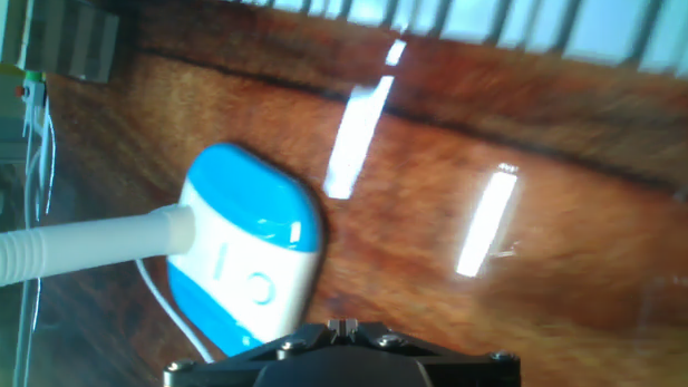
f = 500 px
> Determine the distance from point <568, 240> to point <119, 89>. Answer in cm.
roughly 48.5cm
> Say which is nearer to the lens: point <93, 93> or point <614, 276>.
point <614, 276>
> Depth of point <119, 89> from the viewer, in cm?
Its depth is about 56.1cm.
